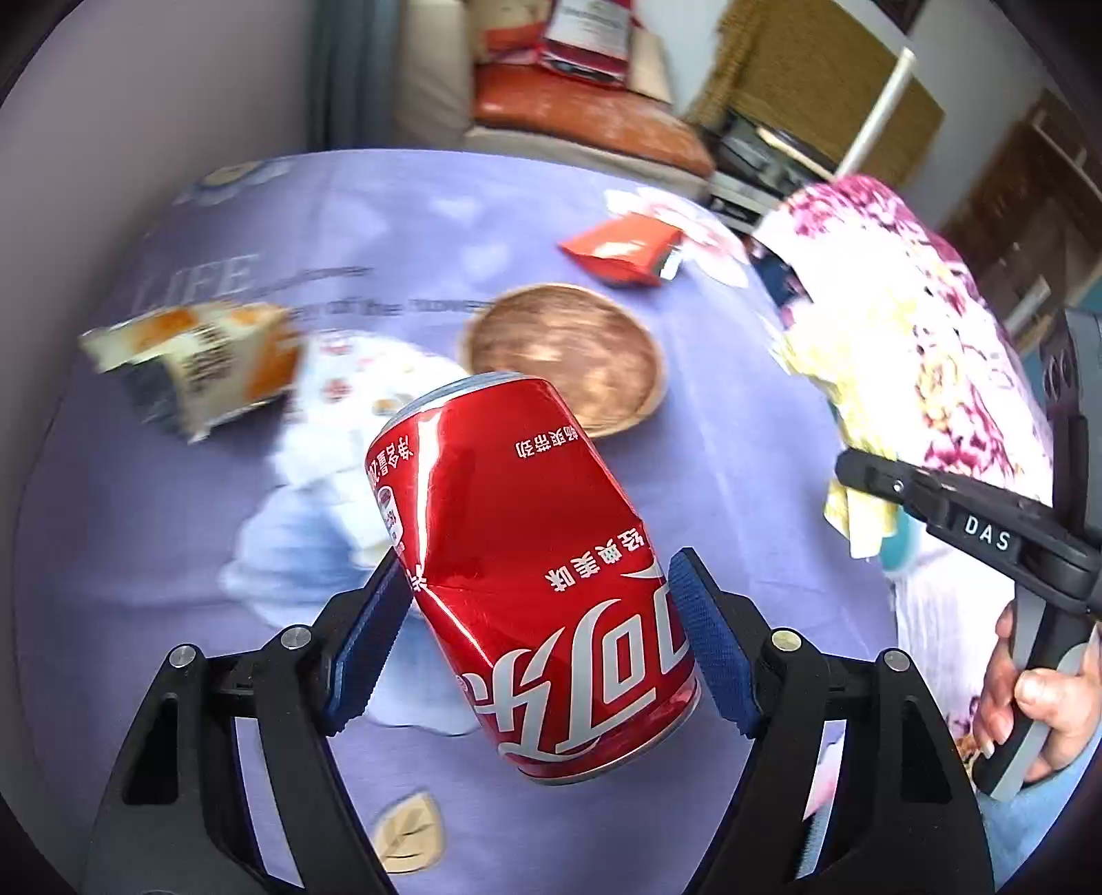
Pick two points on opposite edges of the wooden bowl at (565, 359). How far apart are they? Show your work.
True span: about 10.4 cm
Opposite edges: (486, 308), (662, 400)
Span in pixels = sqrt((662 - 486)^2 + (400 - 308)^2) = 199 px
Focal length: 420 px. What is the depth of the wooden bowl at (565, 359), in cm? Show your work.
Distance from the camera = focal length * true span / span in pixels = 420 * 10.4 / 199 = 21.9 cm
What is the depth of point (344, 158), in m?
0.303
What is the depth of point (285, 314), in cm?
15.8
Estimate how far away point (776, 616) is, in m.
0.202
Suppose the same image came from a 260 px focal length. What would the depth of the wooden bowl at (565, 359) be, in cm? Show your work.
Distance from the camera = focal length * true span / span in pixels = 260 * 10.4 / 199 = 13.6 cm
